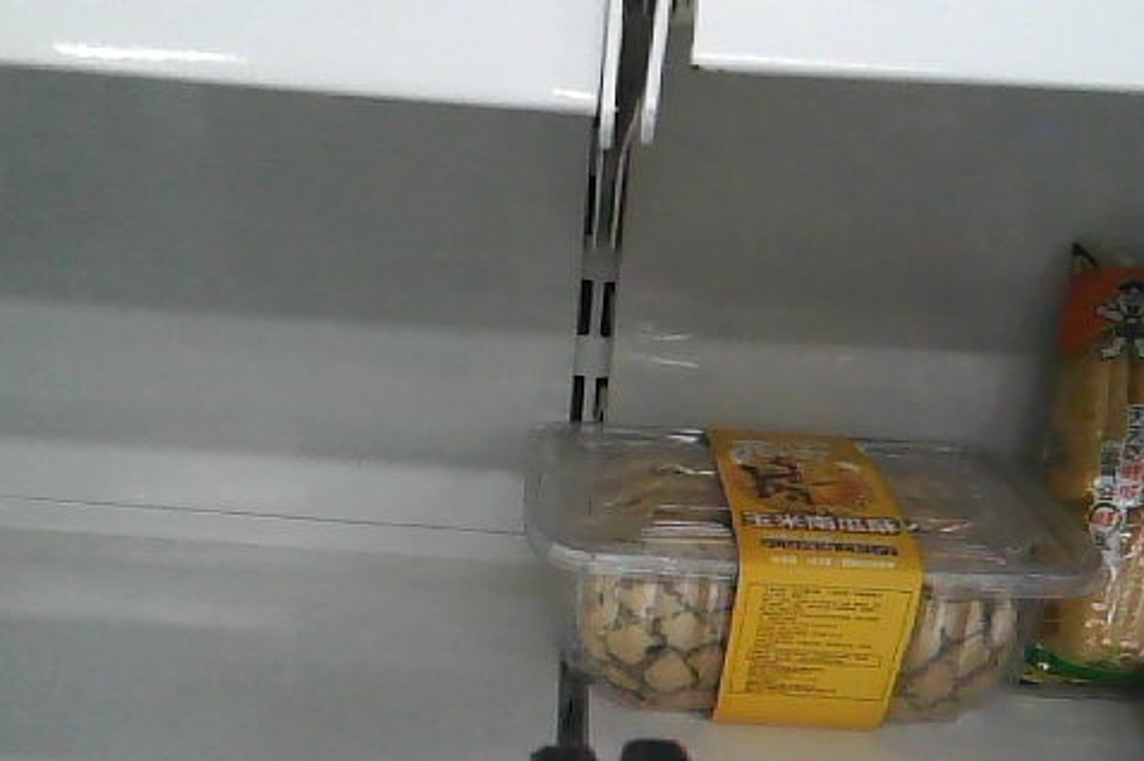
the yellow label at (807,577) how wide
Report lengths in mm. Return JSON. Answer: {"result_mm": 73}
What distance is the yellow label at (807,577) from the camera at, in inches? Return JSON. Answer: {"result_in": 18.3}
